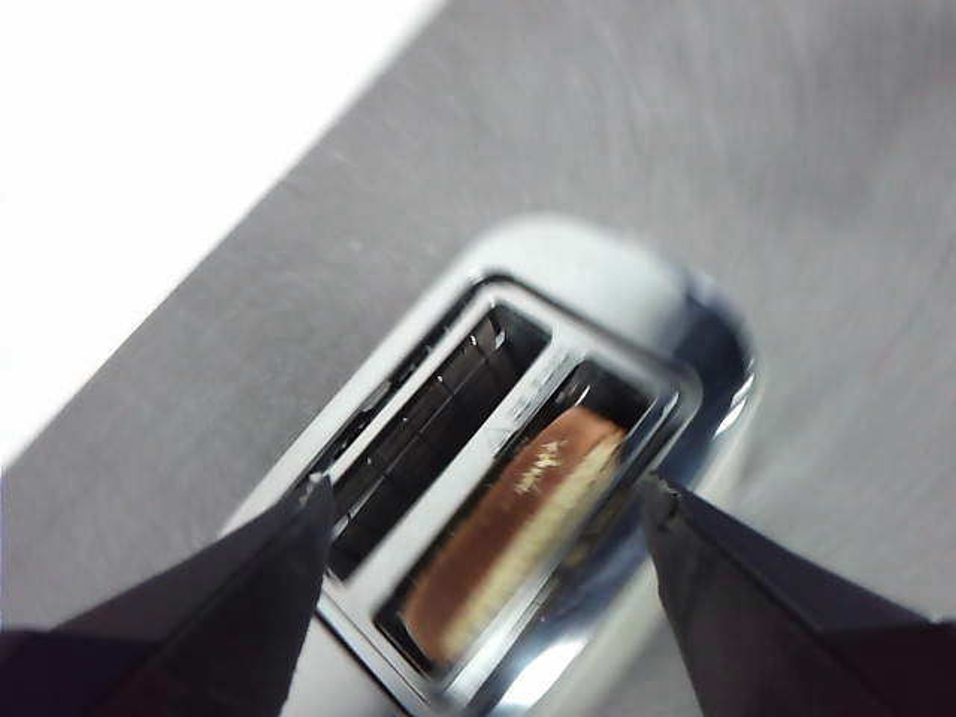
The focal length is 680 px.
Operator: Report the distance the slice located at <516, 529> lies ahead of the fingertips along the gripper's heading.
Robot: 0.086 meters
